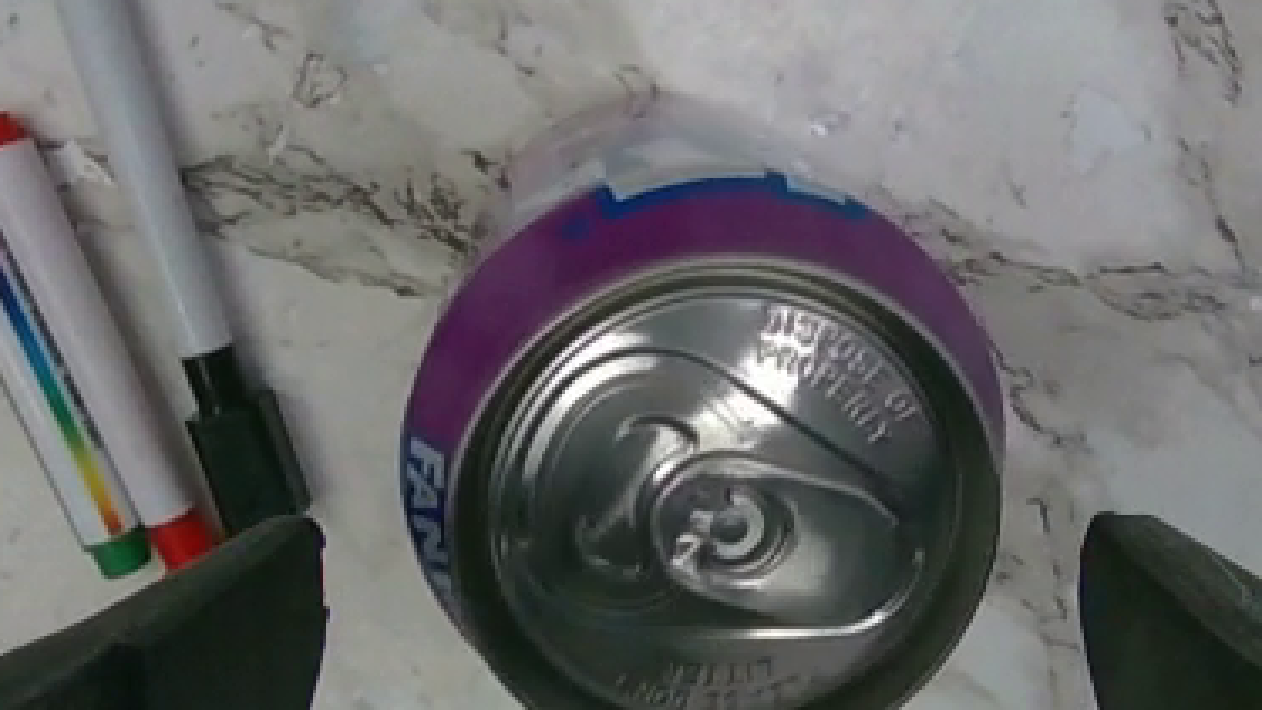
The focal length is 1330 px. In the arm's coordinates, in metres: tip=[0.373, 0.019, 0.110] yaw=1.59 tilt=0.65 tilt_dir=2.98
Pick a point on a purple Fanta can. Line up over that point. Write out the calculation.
Purple Fanta can: pixel (701, 452)
Where the gripper would land: (702, 535)
Gap right in the picture ≈ -0.002 m
Gap up in the picture ≈ 0.016 m
Picture right, in the arm's axes = (cos(yaw), sin(yaw)) = (cos(1.59), sin(1.59)) = (-0.019, 1.000)
Picture up, in the arm's axes = (-sin(yaw), cos(yaw)) = (-1.000, -0.019)
Move = gap right * picture right + gap up * picture up = -0.002 * (-0.019, 1.000) + 0.016 * (-1.000, -0.019) = (-0.016, -0.002) m
Goal = tip + move = (0.373, 0.019) + (-0.016, -0.002) = (0.357, 0.017) m
Distance to move = sqrt((-0.016)^2 + (-0.002)^2) = 0.016 m
Lined up before the move (within 0.02 m)? 0.016 < 0.02, so yes
